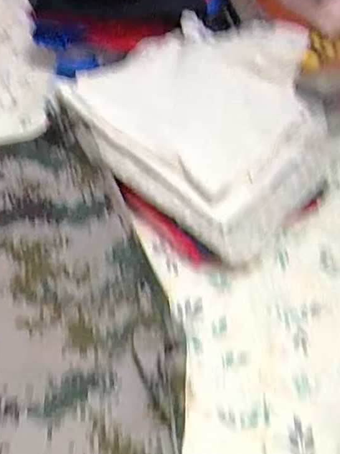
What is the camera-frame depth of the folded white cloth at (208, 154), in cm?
72.9
